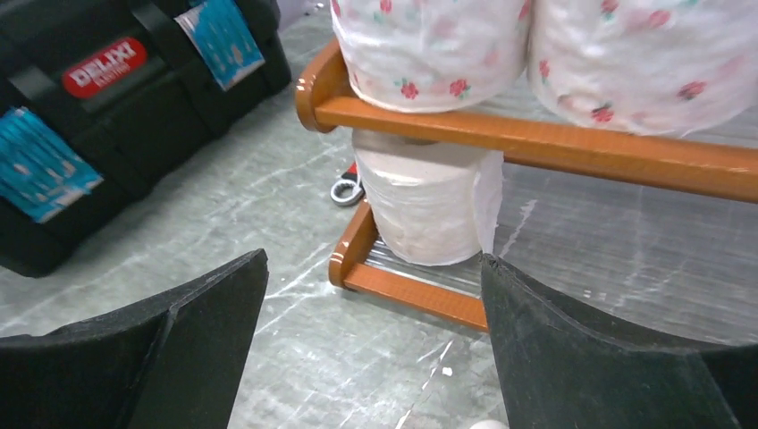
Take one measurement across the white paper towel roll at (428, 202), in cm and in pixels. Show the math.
Actual size ≈ 9.5 cm
Edge pixels: (366, 193), (497, 213)
Size in the image = sqrt((497 - 366)^2 + (213 - 193)^2) = 133 px
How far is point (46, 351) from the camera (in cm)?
5.5
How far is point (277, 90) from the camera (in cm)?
53.4
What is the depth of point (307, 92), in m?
0.222
